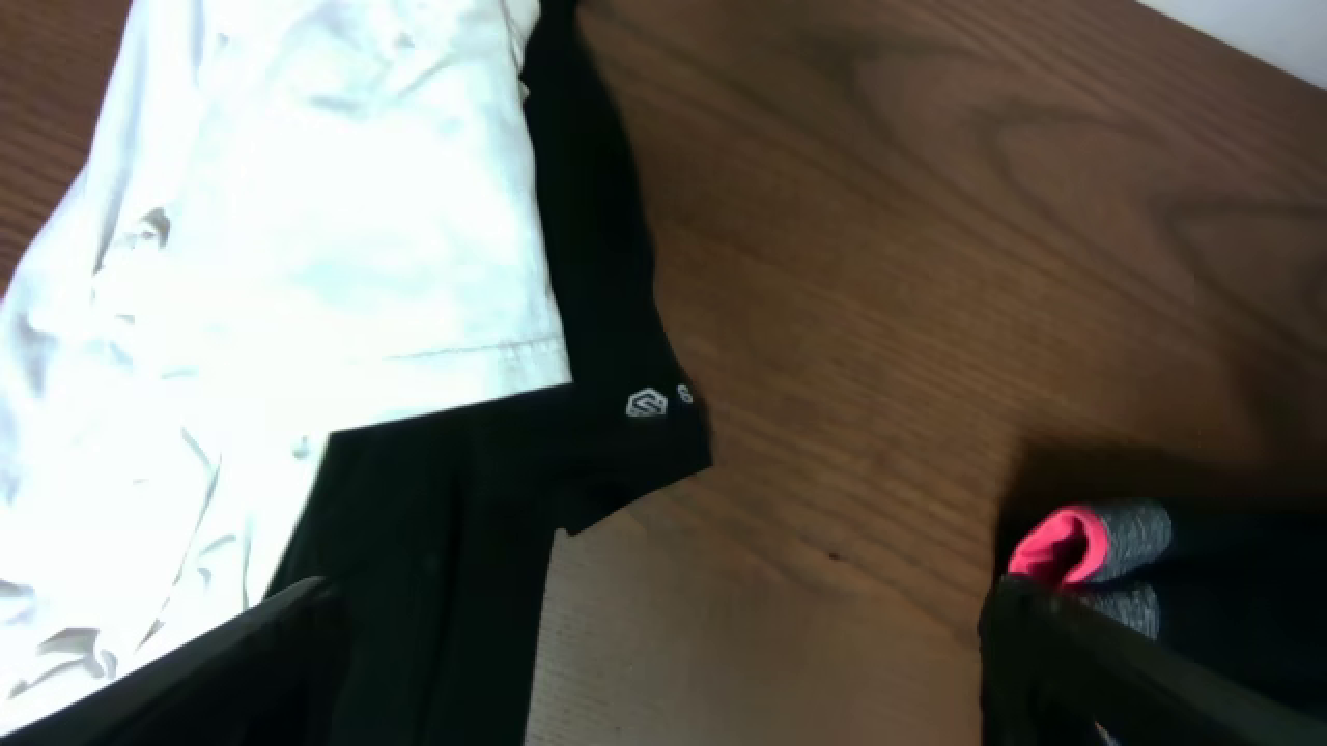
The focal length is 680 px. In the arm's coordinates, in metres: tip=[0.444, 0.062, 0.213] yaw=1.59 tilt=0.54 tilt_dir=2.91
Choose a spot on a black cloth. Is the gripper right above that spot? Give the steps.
Black cloth: at (448, 490)
Going straight down, the gripper lands at: (600, 482)
Offset right in the image ≈ -0.064 m
Offset up in the image ≈ -0.004 m
Image right, in the arm's axes = (cos(yaw), sin(yaw)) = (cos(1.59), sin(1.59)) = (-0.019, 1.000)
Image up, in the arm's axes = (-sin(yaw), cos(yaw)) = (-1.000, -0.019)
Move = offset right × image right + offset up × image up = -0.064 × (-0.019, 1.000) + (-0.004) × (-1.000, -0.019) = (0.005, -0.064) m
New position = tip + move = (0.444, 0.062) + (0.005, -0.064) = (0.449, -0.002) m
Distance to move = √(0.005² + (-0.064)²) = 0.064 m
Lined up (within 0.02 m)? 0.064 ≥ 0.02, so no
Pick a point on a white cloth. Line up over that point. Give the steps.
White cloth: at (278, 291)
Going straight down, the gripper lands at: (600, 482)
Offset right in the image ≈ -0.132 m
Offset up in the image ≈ 0.078 m
Image right, in the arm's axes = (cos(yaw), sin(yaw)) = (cos(1.59), sin(1.59)) = (-0.019, 1.000)
Image up, in the arm's axes = (-sin(yaw), cos(yaw)) = (-1.000, -0.019)
Move = offset right × image right + offset up × image up = -0.132 × (-0.019, 1.000) + 0.078 × (-1.000, -0.019) = (-0.075, -0.133) m
New position = tip + move = (0.444, 0.062) + (-0.075, -0.133) = (0.369, -0.071) m
Distance to move = √((-0.075)² + (-0.133)²) = 0.153 m
Already lined up (within 0.02 m)? 0.153 ≥ 0.02, so no
